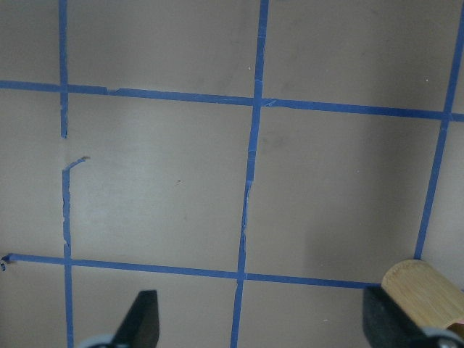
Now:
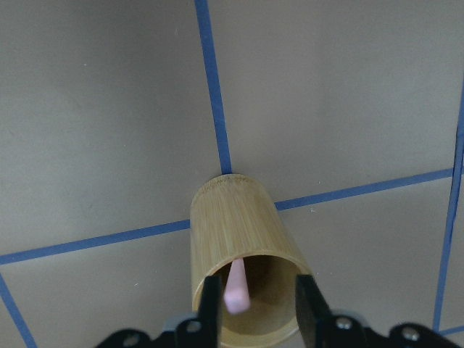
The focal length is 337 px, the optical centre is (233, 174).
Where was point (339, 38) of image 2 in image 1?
out of view
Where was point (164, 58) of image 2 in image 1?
[407, 178]
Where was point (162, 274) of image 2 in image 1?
[346, 318]
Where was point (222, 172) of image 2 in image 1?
[414, 257]
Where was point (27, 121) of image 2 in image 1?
[310, 194]
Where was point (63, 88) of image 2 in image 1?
[340, 180]
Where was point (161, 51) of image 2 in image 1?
[407, 174]
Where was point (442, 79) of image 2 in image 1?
out of view
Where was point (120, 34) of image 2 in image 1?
[387, 159]
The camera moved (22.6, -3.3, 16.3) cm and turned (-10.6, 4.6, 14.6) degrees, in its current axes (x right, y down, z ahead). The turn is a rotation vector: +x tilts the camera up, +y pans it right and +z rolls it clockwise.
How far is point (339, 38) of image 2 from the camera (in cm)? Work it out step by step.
In image 1: out of view, so can't triangulate
Estimated depth ≈ 28.3 cm
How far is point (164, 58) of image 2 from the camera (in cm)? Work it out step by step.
In image 1: (407, 178)
Lens distortion: small
Corrected for the turn = (407, 178) rotated by (10.6, -4.6, -14.6) degrees = (366, 76)
Disparity in x = 366 − 164 = 202 px
Pixels from centre = 366 − 233 = 133 px
Depth = (focal length × move right − pixels from centre × move ahead) / disparity = (337 × 22.6 − 133 × 16.3) / 202 = (7616.2 − 2167.9) / 202 = 5448.3 / 202 = 27.0 cm
